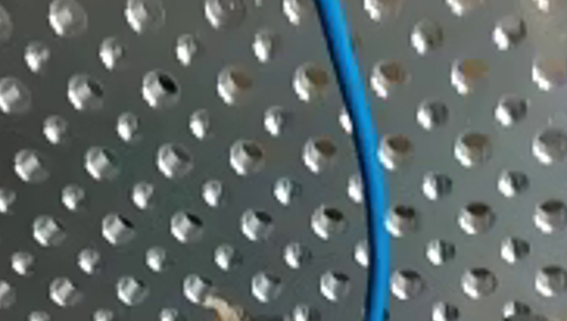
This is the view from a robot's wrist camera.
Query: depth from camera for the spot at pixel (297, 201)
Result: Approximately 255 mm.
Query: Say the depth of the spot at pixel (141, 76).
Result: Approximately 248 mm.
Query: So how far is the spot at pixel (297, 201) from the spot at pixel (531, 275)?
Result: Approximately 67 mm.
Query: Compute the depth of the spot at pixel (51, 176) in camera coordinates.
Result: Approximately 265 mm.
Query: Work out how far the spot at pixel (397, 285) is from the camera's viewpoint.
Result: Approximately 260 mm.
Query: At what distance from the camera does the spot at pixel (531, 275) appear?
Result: Approximately 250 mm.
